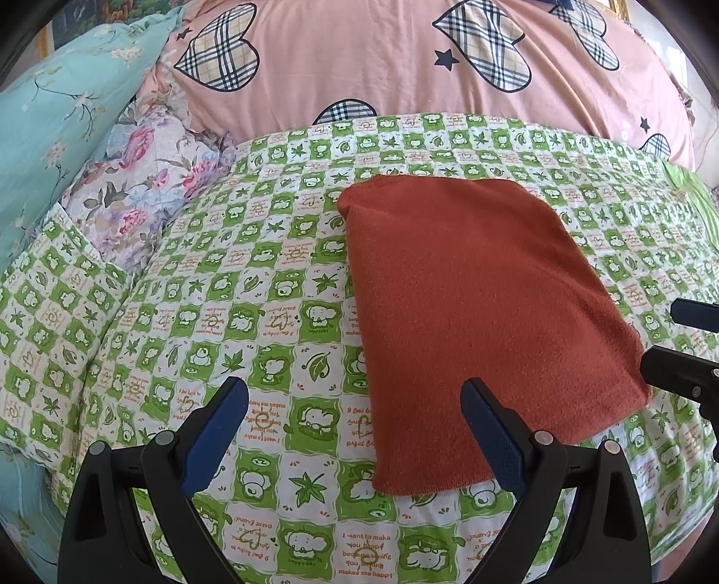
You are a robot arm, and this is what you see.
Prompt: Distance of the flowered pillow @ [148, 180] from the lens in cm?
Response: 36

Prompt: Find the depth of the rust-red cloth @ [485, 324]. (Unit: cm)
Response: 18

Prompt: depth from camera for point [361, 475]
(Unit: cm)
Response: 16

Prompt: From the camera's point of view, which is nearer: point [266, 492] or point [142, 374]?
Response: point [266, 492]

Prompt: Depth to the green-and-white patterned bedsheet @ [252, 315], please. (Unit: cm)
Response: 26

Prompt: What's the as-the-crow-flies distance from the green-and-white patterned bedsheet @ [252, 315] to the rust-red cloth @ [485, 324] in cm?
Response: 21

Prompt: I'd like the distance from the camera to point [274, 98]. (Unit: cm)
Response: 41

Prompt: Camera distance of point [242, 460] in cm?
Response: 18

